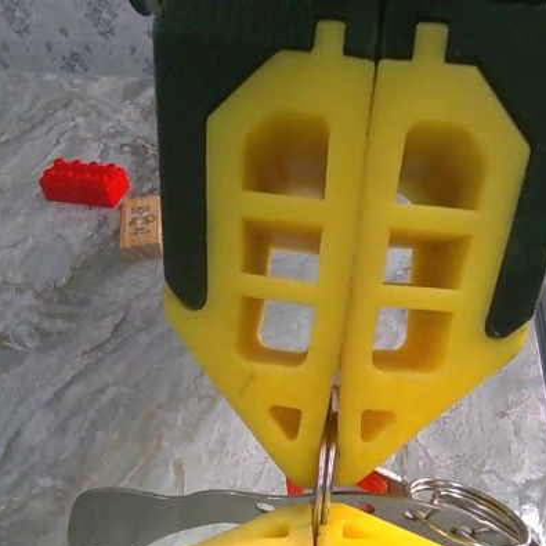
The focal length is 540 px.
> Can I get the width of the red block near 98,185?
0.033 m
